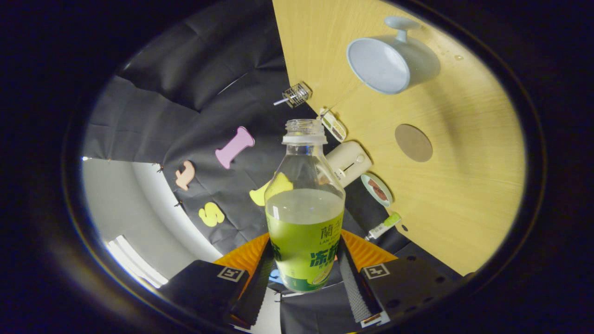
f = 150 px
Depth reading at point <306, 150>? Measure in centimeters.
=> 9.9 cm or so.
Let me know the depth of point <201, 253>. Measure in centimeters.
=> Roughly 105.8 cm from the viewpoint.
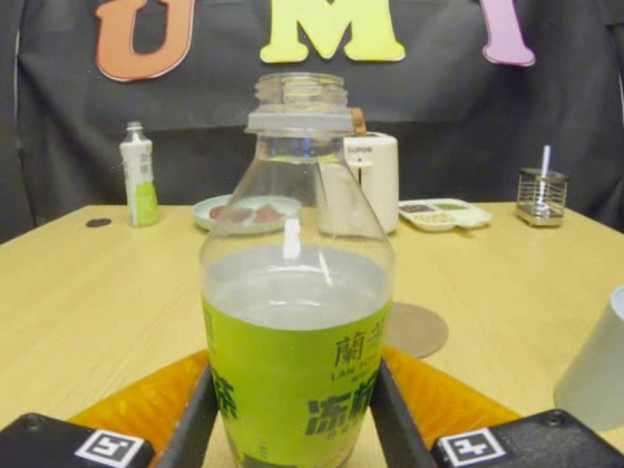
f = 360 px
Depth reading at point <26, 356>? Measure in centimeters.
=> 21.6 cm or so.
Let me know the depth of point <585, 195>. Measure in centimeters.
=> Roughly 77.0 cm from the viewpoint.
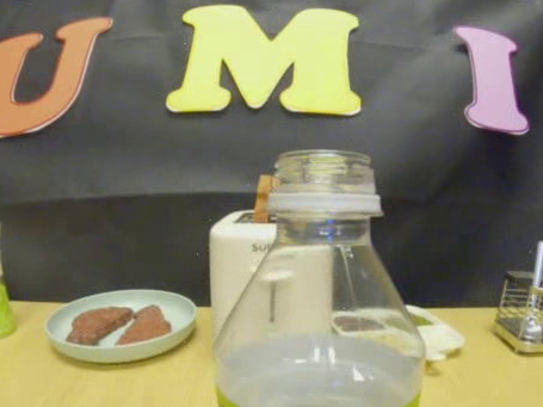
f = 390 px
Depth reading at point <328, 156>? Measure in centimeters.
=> 10.6 cm or so.
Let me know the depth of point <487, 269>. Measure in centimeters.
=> Roughly 62.3 cm from the viewpoint.
